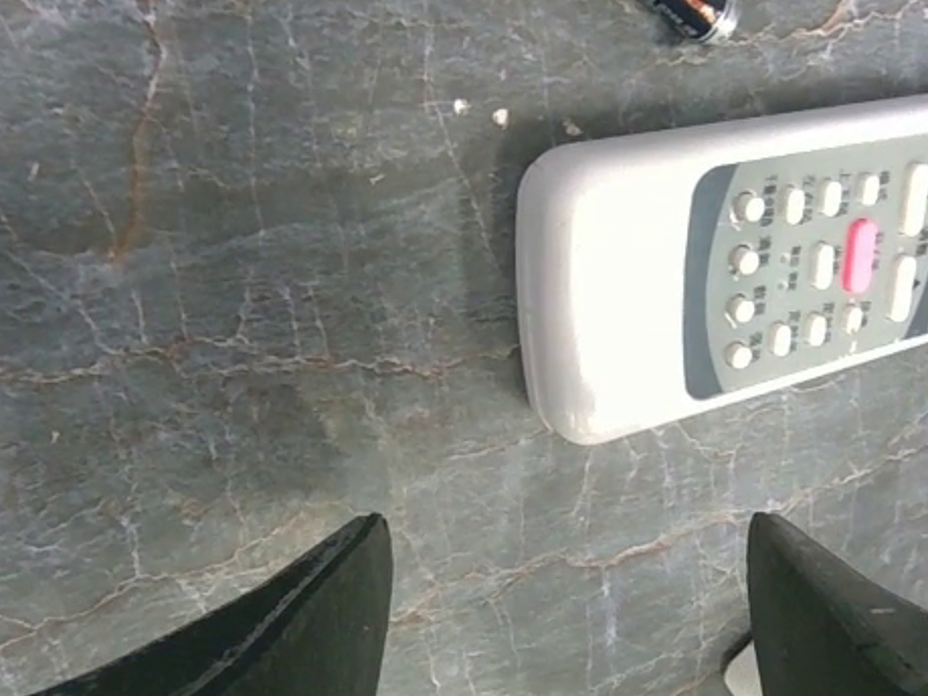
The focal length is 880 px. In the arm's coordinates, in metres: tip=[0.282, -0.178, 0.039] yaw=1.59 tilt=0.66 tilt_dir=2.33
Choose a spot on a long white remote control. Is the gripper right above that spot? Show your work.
Long white remote control: pixel (757, 251)
Spot straight below the gripper: (492, 464)
Gap right in the picture ≈ 0.048 m
Gap up in the picture ≈ 0.040 m
Picture right, in the arm's axes = (cos(yaw), sin(yaw)) = (cos(1.59), sin(1.59)) = (-0.019, 1.000)
Picture up, in the arm's axes = (-sin(yaw), cos(yaw)) = (-1.000, -0.019)
Move = gap right × picture right + gap up × picture up = 0.048 × (-0.019, 1.000) + 0.040 × (-1.000, -0.019) = (-0.041, 0.047) m
Target = tip + move = (0.282, -0.178) + (-0.041, 0.047) = (0.241, -0.131) m
Distance to move = √((-0.041)² + 0.047²) = 0.062 m
Lined up (within 0.02 m)? 0.062 ≥ 0.02, so no
